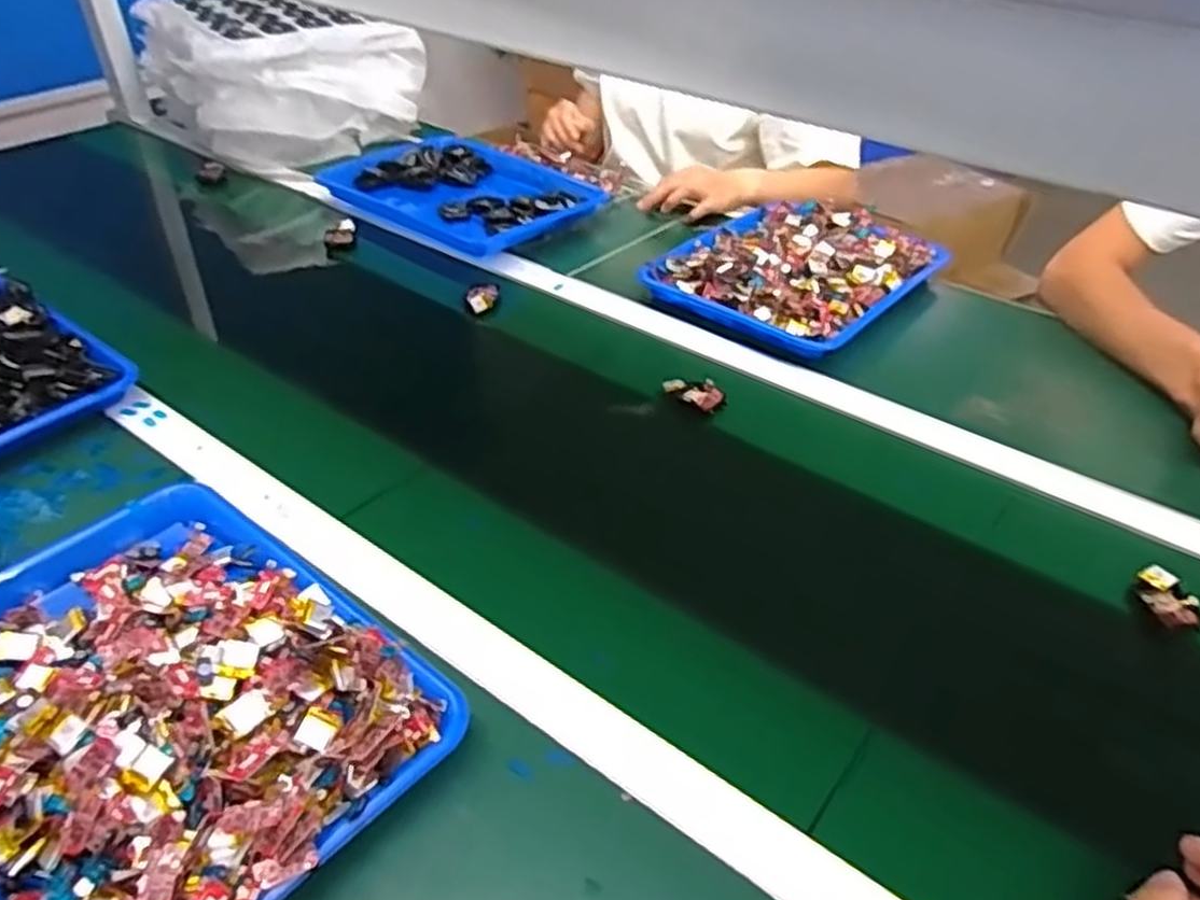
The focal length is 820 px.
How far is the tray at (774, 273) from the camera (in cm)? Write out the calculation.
Opposite edges: (639, 279), (948, 254)
Physical size ~ 35.5 cm
Size in pixels = sqrt((948 - 639)**2 + (279 - 254)**2) = 310 px
Distance = focal length * physical size / size in pixels = 820 * 35.5 / 310 = 93.9 cm
